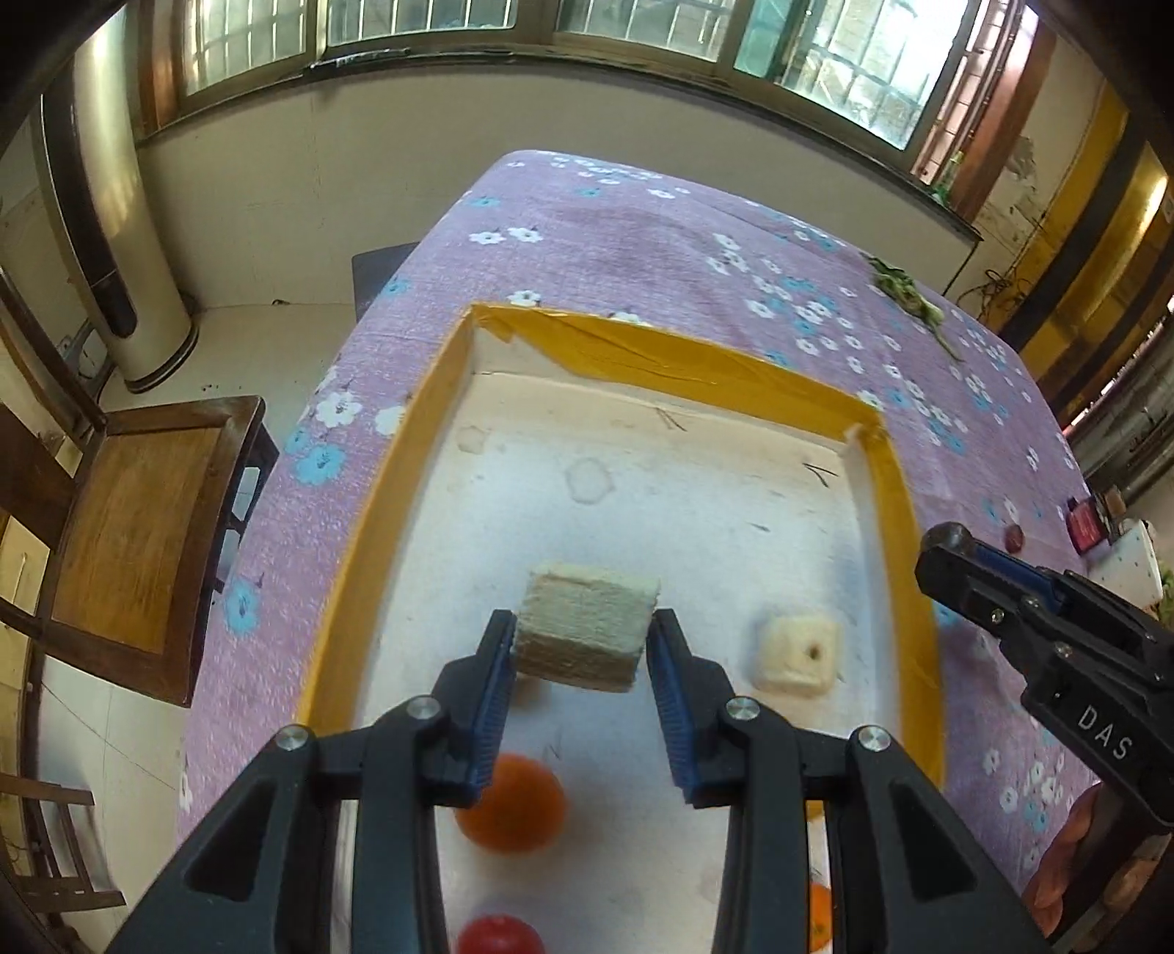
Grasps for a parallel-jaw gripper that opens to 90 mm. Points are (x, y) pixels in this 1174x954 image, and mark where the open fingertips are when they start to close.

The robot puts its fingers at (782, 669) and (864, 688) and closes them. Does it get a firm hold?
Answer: No

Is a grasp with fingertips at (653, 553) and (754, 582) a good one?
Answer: No

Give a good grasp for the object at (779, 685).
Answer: [[700, 654], [840, 669]]

